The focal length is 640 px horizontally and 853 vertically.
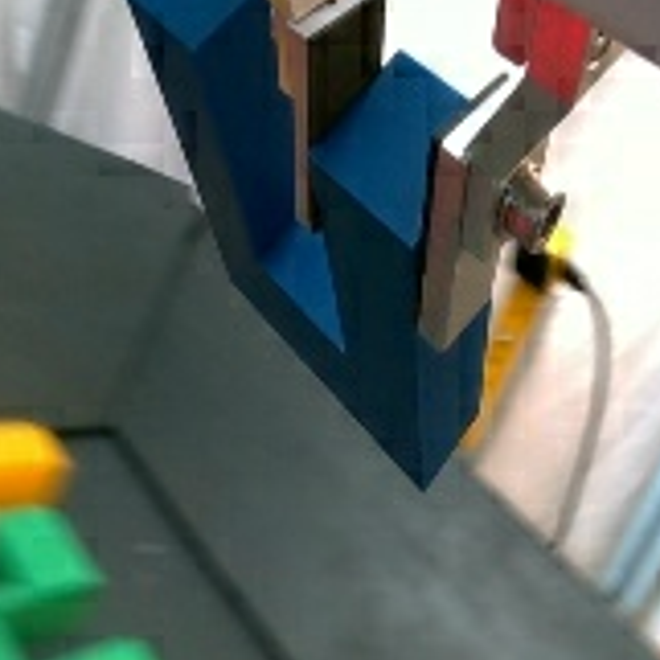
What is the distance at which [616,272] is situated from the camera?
0.59m

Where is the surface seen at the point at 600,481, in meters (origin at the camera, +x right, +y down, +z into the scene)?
(0.248, 0.104, 0.575)

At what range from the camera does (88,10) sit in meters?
0.99

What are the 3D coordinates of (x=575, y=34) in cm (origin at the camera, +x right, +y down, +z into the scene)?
(3.6, -3.2, 9.4)

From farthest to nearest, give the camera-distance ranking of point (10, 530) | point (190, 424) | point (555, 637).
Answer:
point (190, 424) → point (555, 637) → point (10, 530)

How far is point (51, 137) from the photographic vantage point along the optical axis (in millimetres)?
583

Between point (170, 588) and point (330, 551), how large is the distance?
0.13 m

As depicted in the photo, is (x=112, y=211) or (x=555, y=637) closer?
(x=555, y=637)

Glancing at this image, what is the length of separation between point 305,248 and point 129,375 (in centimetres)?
45.8

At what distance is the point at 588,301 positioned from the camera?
1.936 ft

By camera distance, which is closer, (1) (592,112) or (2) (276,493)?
(2) (276,493)

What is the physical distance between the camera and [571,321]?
23.41 inches

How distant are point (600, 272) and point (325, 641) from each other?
35.3 centimetres

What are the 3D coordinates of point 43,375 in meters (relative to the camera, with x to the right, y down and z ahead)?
(-0.243, 0.029, 0.548)

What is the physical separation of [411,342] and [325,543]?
1.335ft

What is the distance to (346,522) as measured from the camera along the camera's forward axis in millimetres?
540

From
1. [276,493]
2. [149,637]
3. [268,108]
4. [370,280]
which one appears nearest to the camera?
[370,280]

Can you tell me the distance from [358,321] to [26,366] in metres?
0.46

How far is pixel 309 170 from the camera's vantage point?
0.14 m

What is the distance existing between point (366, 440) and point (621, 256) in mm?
267

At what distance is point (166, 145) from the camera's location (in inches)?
37.86

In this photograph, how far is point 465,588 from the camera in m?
0.51
